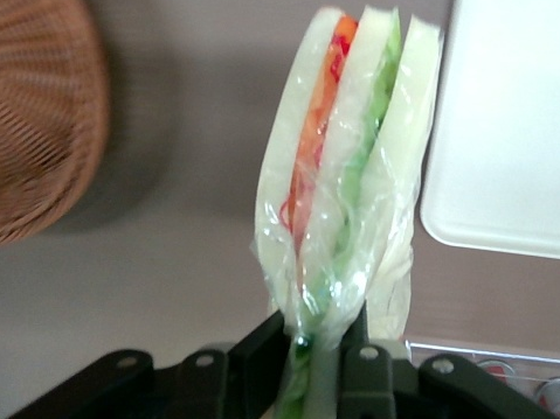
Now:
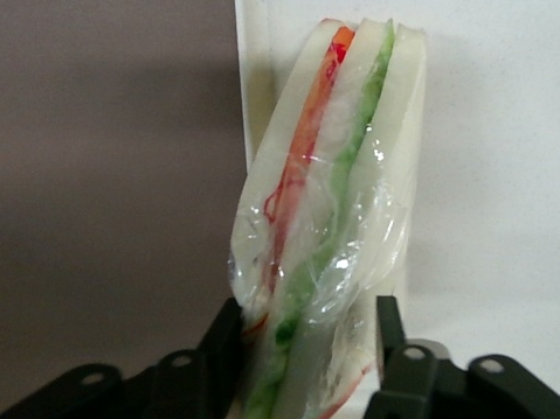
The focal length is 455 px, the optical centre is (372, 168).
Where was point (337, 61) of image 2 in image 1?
moved
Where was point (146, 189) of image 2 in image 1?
hidden
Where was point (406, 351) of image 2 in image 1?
on the gripper
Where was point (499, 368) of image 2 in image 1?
on the gripper
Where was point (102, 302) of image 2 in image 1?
hidden
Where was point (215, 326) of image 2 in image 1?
on the gripper
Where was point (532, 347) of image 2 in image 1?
out of view
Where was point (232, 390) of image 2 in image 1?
on the gripper
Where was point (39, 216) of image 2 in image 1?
hidden
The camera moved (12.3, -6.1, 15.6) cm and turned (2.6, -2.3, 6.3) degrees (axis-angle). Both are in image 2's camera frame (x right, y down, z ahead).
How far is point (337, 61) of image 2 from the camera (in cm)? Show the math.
In image 1: it moved, so can't triangulate
Depth by eye ≈ 15.3 cm
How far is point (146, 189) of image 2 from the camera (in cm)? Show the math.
In image 1: hidden, so can't triangulate
Depth by eye ≈ 22.2 cm
